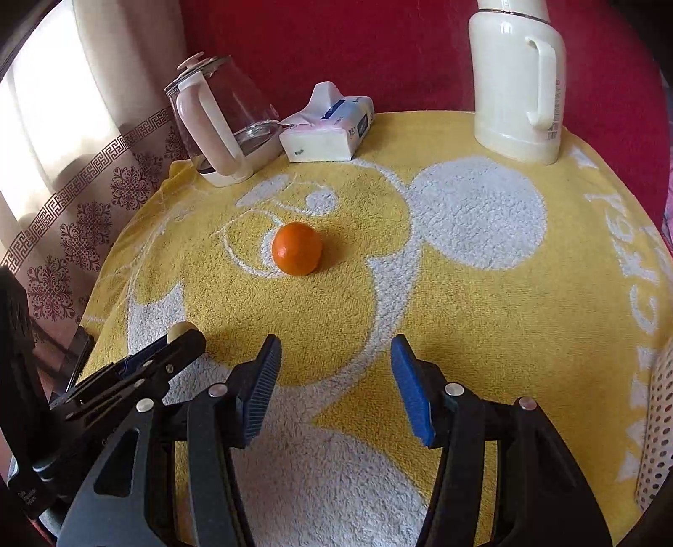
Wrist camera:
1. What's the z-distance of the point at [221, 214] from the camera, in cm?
28.5 centimeters
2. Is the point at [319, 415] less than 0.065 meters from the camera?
nope
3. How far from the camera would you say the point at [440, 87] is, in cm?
49.6 centimeters
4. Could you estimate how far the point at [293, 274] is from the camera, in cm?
19.1 centimeters
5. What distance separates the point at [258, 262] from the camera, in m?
0.221 meters
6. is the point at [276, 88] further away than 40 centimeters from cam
yep
